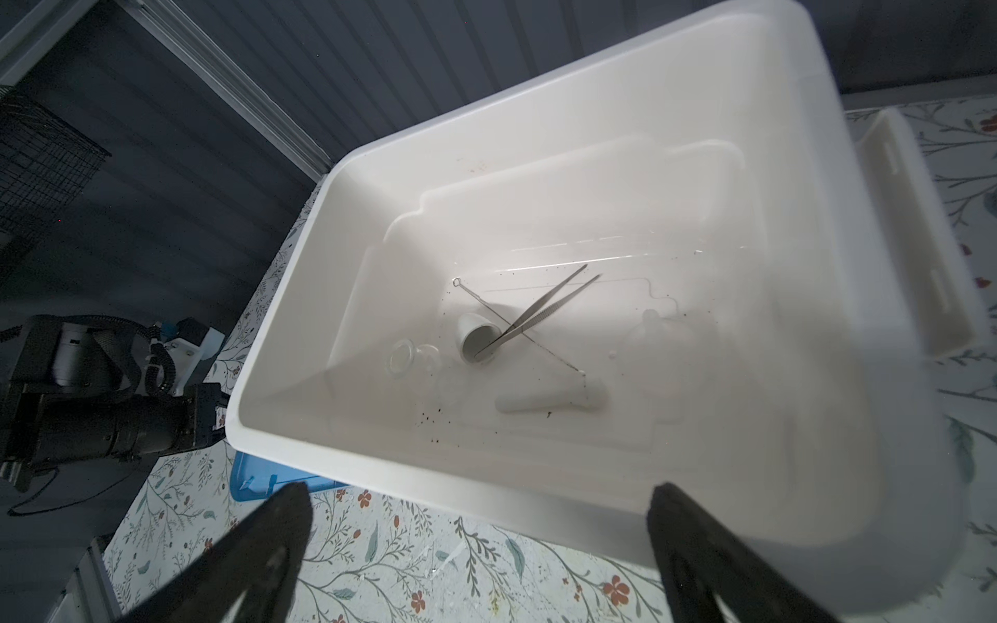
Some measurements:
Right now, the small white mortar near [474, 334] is twenty-five centimetres from the gripper tips.
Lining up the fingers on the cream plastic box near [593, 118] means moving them eight centimetres to the right and nine centimetres up.
